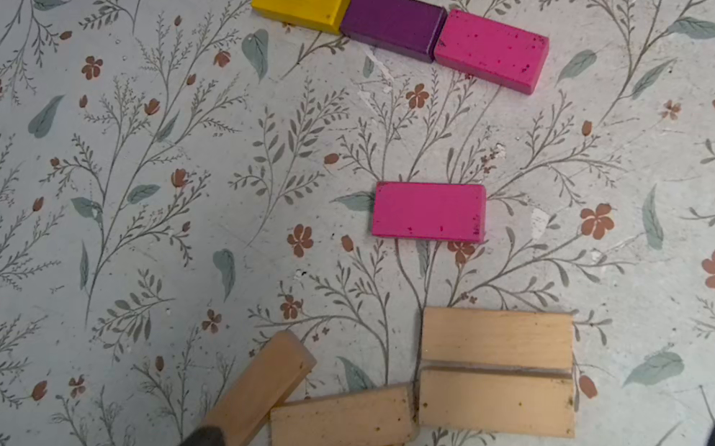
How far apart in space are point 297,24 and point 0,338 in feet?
0.863

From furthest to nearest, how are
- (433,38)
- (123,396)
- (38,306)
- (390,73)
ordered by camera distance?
(38,306) → (123,396) → (390,73) → (433,38)

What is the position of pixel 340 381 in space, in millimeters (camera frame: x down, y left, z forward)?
(80, 5, 280)

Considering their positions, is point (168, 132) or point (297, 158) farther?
point (168, 132)

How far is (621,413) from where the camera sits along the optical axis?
222 millimetres

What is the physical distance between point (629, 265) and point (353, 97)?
0.182 metres

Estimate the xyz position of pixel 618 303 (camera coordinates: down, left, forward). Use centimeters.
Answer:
(3.9, -13.2, 22.7)

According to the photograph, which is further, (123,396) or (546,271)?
(123,396)

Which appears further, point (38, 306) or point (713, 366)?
point (38, 306)

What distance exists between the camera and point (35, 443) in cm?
34.6

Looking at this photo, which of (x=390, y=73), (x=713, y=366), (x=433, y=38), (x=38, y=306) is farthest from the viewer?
(x=38, y=306)

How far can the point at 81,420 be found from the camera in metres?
0.336

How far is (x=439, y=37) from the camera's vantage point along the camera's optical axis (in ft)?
0.882

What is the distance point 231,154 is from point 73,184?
0.374ft

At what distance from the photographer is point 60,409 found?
342 millimetres

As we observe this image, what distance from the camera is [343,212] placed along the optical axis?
0.290 metres

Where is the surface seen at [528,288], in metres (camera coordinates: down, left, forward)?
(0.032, -0.091, 0.246)

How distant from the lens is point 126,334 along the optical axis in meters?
0.333

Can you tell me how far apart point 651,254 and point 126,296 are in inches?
12.05

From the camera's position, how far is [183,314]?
320mm

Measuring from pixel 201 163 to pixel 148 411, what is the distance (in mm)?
138

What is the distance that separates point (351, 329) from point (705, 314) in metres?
0.184

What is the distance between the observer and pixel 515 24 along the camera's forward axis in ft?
0.862
